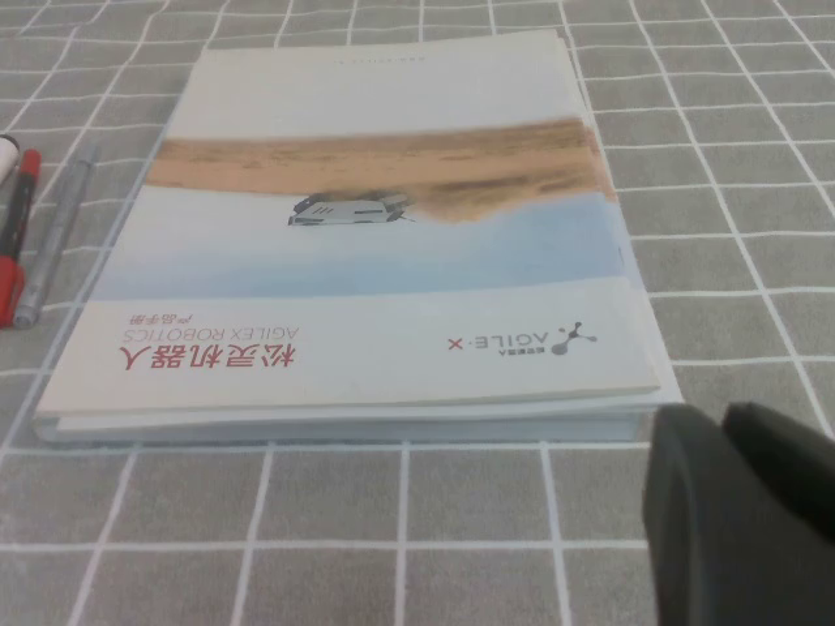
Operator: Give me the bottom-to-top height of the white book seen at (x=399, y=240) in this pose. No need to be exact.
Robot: 2 centimetres
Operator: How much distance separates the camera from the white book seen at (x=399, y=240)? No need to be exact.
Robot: 34 centimetres
